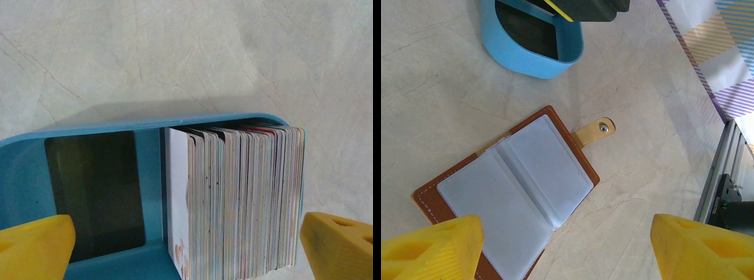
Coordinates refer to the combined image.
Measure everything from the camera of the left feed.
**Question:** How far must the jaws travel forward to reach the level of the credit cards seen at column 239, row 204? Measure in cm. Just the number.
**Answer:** 2.5

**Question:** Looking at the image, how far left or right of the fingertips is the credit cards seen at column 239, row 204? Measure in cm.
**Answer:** 2.7 right

